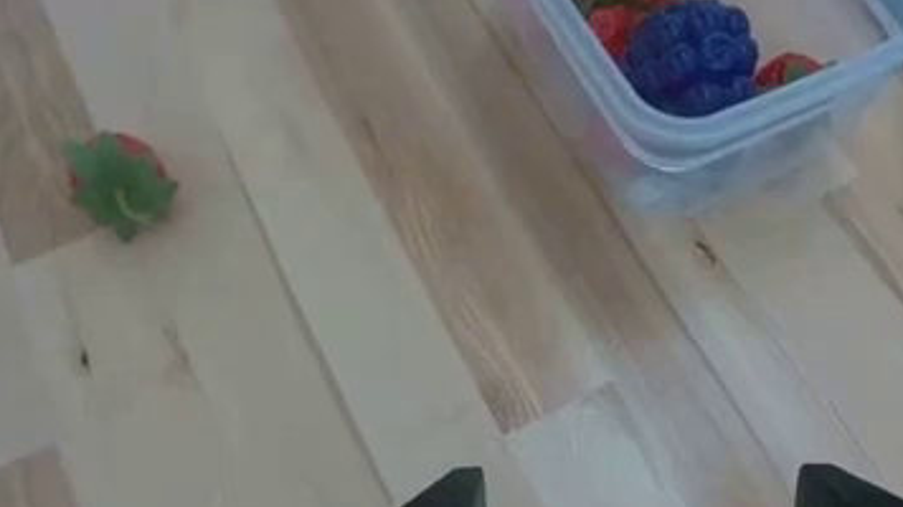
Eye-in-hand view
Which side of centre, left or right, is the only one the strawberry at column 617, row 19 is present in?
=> Right.
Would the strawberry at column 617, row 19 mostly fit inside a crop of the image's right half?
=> Yes.
